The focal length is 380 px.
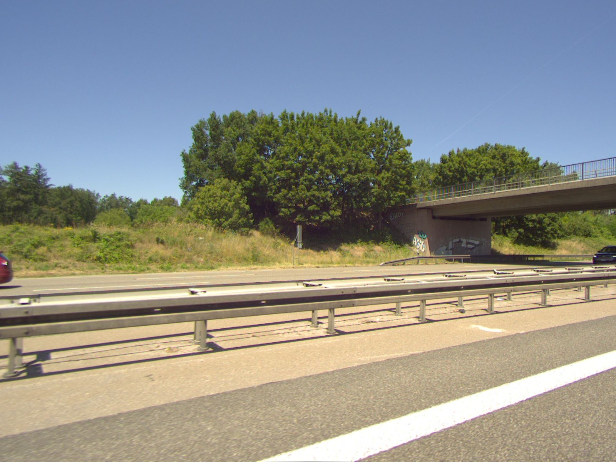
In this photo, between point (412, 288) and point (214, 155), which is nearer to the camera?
point (412, 288)

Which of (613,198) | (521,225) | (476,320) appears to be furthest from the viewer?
(521,225)

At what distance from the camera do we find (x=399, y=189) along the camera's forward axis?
40.9m

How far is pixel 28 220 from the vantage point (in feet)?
78.8

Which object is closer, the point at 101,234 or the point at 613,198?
the point at 101,234

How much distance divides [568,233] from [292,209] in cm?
5461

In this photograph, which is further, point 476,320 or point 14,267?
point 14,267

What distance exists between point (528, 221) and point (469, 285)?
177ft

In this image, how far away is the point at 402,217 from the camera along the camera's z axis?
4666 centimetres

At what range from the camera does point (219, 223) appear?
1468 inches

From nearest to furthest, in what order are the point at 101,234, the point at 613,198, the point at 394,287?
the point at 394,287, the point at 101,234, the point at 613,198

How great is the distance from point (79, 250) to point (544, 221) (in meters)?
57.2

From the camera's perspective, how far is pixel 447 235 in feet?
149

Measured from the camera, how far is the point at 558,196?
1217 inches

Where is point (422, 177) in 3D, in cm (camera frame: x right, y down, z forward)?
(2084, -930, 6859)

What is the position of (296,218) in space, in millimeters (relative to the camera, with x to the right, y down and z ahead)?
(-1140, -1218, 37287)

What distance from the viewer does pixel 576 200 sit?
1219 inches

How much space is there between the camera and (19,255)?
44.4 feet

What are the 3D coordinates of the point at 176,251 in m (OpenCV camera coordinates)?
(-9.22, 1.35, 26.70)

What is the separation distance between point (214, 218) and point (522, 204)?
94.5 ft

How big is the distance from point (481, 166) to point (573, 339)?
53529 mm

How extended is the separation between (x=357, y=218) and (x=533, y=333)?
40587 millimetres

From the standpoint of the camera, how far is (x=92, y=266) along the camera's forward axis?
22.6m
